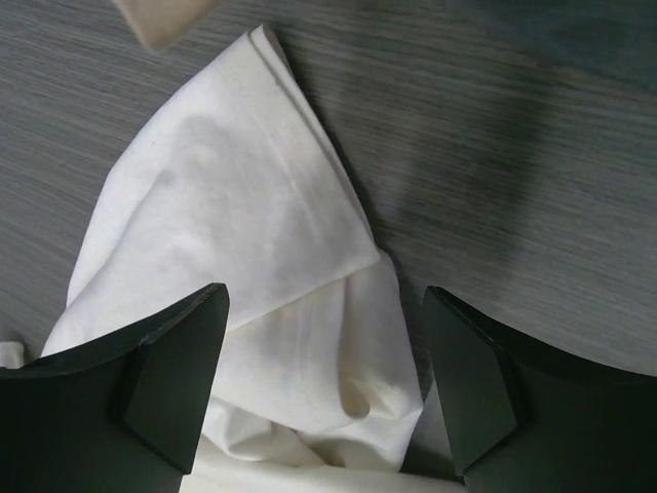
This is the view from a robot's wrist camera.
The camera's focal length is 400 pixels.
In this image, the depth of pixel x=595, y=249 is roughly 14.9 cm.
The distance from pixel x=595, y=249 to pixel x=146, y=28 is 15.8 cm.
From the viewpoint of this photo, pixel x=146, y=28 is 7.2 cm away.
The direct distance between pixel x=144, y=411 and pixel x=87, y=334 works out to 18.0 cm.
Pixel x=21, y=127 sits 25.9 cm from the camera.
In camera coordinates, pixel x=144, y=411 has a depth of 8.5 cm.
